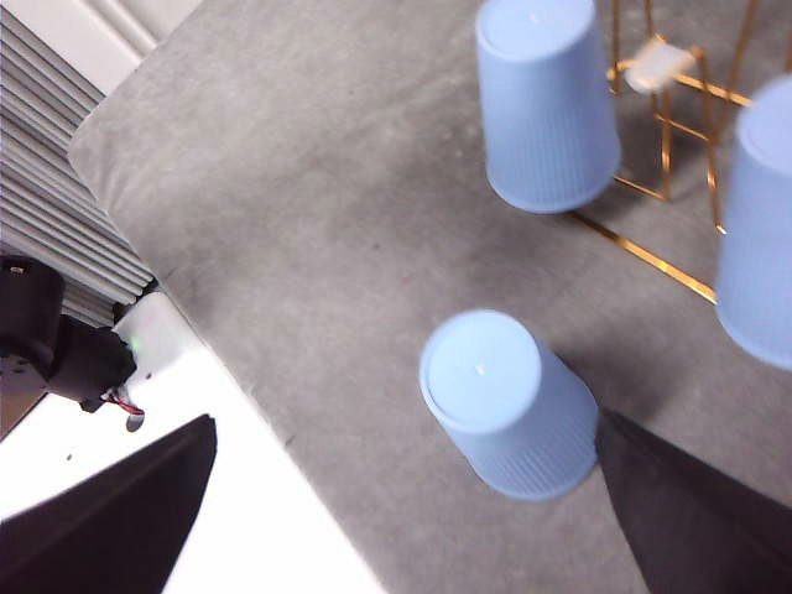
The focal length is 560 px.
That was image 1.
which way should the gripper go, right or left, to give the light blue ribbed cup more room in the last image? left
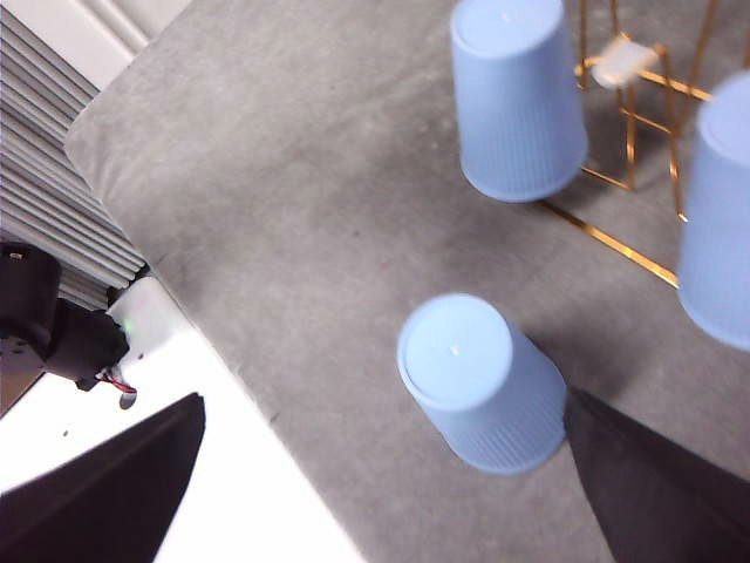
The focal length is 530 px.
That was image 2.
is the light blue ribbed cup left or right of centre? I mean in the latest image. right
